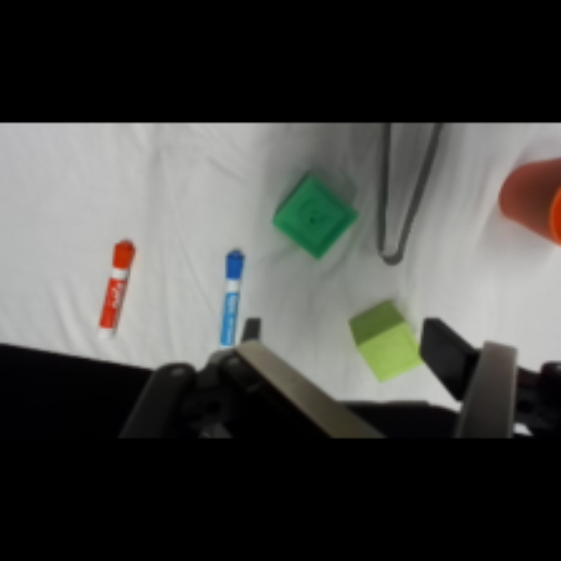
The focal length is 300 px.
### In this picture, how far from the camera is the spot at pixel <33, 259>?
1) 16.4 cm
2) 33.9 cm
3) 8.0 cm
2)

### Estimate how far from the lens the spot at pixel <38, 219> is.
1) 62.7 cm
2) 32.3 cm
2)

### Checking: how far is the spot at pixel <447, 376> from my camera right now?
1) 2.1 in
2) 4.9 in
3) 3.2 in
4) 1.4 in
2)

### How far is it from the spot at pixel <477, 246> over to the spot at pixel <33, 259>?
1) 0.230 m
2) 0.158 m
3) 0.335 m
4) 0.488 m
4)

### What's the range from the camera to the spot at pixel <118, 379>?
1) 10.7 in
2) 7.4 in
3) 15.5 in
3)

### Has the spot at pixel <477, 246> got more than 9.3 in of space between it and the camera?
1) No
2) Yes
2)

